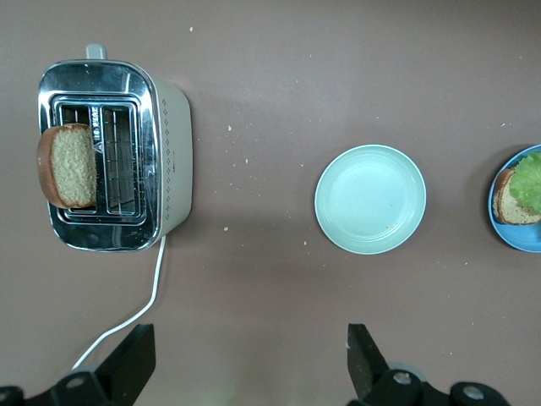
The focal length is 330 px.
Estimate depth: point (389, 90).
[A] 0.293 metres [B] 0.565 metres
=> B
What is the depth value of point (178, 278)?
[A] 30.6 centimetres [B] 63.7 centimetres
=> B
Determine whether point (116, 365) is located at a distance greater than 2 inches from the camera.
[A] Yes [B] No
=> A
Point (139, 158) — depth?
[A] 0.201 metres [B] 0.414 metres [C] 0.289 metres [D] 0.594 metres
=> B
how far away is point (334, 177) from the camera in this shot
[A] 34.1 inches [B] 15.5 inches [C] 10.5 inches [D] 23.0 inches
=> D
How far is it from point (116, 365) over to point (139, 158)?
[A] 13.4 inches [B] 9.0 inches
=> A
